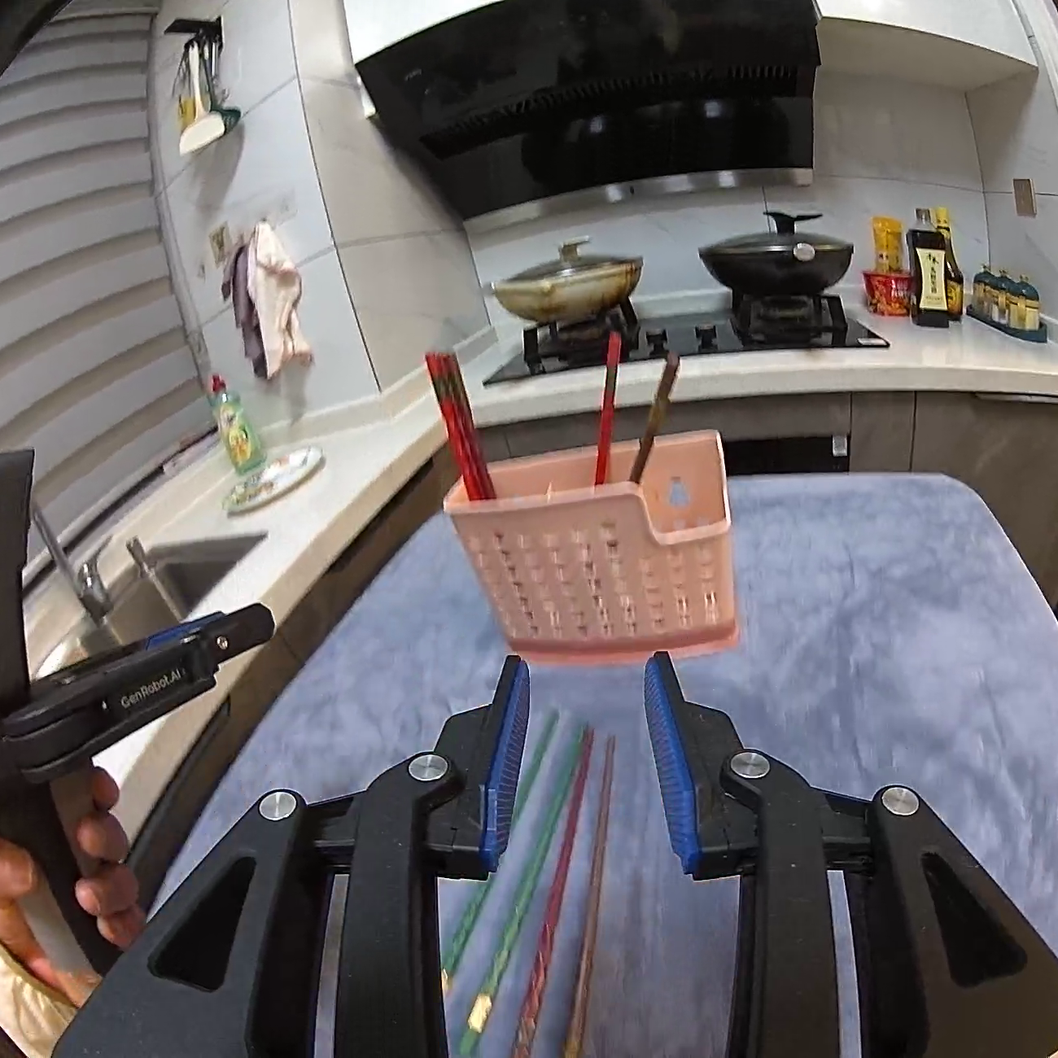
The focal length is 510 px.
> Suppose a robot must pull the green soap bottle at (241, 442), not push it, so it ends up further off-centre in the image. Which side of the green soap bottle at (241, 442) should the gripper hold, left or right?
A: right
B: left
B
> From which side should air be blown at the grey cloth at (901, 648) to move it away from the photo's middle, right or left?
A: right
B: left
B
> After a left-right mirror of this image, would the part of the grey cloth at (901, 648) sit in the left or right half?
A: right
B: left
B
